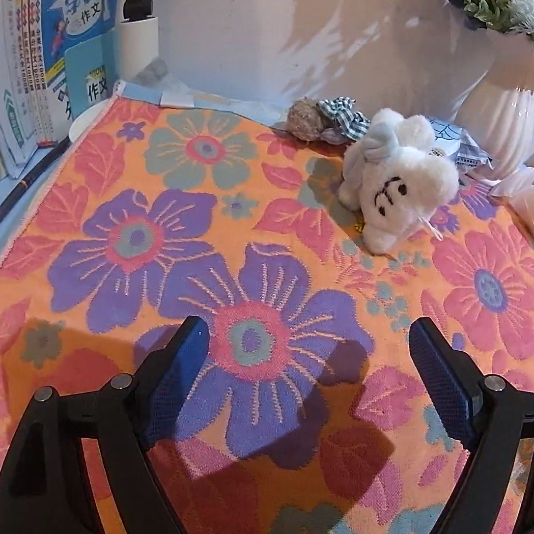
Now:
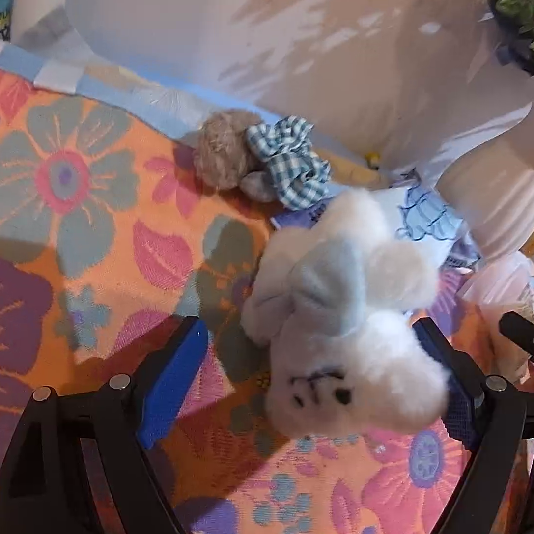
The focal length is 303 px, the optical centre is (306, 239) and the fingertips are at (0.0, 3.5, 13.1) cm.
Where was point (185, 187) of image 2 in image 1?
[287, 145]
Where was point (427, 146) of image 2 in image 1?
[442, 108]
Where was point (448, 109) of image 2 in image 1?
[447, 77]
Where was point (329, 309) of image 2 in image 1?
[382, 147]
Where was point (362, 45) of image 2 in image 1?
[372, 47]
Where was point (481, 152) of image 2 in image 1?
[472, 93]
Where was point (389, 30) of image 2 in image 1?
[386, 32]
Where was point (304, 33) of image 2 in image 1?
[331, 49]
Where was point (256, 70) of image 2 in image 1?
[306, 83]
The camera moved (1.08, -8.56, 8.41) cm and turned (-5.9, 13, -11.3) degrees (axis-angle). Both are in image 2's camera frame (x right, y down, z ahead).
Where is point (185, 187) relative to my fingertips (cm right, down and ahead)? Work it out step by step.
In image 1: (287, 145)
Lens distortion: small
With the camera's turn undone = (287, 145) rotated by (5.9, -13, 11.3) degrees = (238, 96)
Disparity in y = 96 − 187 = -91 px
Pixels from centre = 96 − 239 = -143 px
Depth = (focal length × move down − pixels from centre × move ahead) / disparity = (303 × (-8.56) − (-143) × 8.41) / (-91) = (-2593.68 − (-1202.63)) / (-91) = -1391.05 / (-91) = 15.3 cm
Right of the camera ≈ -6.5 cm
Down from the camera ≈ -2.8 cm
Offset = (right, down, depth) − fingertips = (-6.5, -2.8, 15.3) − (0.0, 3.5, 13.1) = (-6.5, -6.3, 2.2) cm
Would the fingertips close on that exact spot? no
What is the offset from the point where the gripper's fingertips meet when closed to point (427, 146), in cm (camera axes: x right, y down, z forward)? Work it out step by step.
In image 1: (442, 108)
Lens distortion: too large to triangulate
Estimated depth ≈ 28.6 cm
Right of the camera ≈ 12.5 cm
Down from the camera ≈ -9.6 cm
Offset = (right, down, depth) − fingertips = (12.5, -9.6, 28.6) − (0.0, 3.5, 13.1) = (12.5, -13.1, 15.5) cm
Would the fingertips close on that exact spot? no
